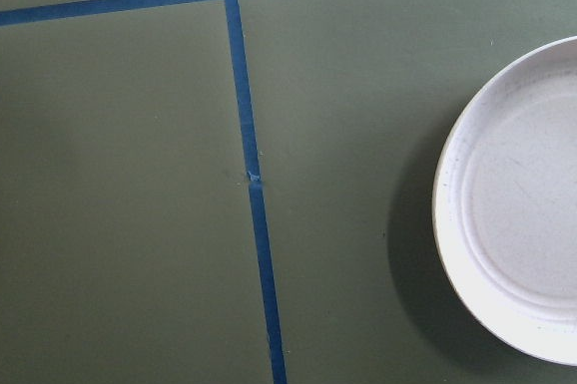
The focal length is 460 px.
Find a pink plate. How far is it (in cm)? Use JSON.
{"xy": [522, 219], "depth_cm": 33.1}
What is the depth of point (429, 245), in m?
0.340
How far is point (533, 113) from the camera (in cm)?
32.4
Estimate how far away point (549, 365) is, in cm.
34.7
